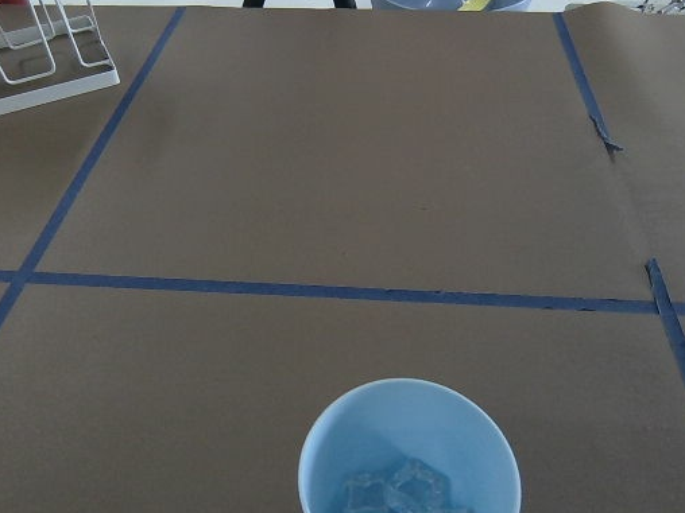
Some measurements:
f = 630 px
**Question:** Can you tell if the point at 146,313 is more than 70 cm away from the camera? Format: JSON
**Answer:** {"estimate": false}

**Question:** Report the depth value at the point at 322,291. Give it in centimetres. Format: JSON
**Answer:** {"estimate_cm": 39.1}

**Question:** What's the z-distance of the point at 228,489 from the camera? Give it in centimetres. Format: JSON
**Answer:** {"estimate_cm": 30.5}

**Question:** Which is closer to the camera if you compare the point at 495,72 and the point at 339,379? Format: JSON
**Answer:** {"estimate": "point at 339,379"}

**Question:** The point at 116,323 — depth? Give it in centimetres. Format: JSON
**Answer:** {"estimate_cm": 37.6}

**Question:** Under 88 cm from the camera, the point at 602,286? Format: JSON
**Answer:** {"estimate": true}

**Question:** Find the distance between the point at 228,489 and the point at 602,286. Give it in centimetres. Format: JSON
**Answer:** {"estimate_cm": 25.1}

